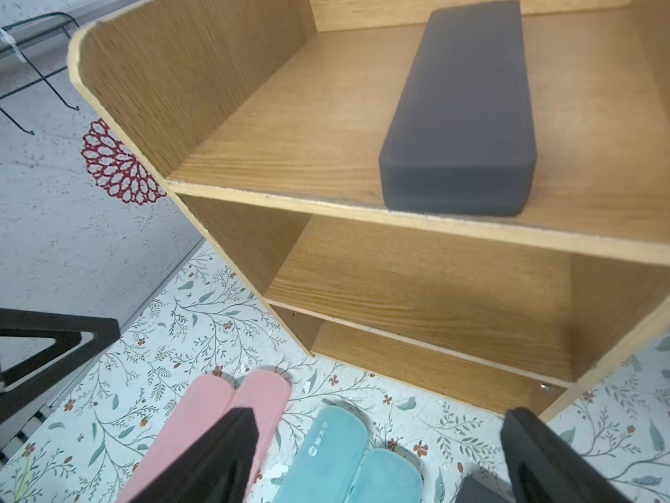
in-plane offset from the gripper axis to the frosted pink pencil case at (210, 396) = left by 25.2 cm, then down by 27.9 cm
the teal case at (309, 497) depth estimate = 36.3 cm
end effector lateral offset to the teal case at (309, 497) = left by 8.5 cm
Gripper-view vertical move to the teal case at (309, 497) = down
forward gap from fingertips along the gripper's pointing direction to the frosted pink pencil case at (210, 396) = 24.5 cm
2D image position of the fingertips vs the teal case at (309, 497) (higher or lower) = higher
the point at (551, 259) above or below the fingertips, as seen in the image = above
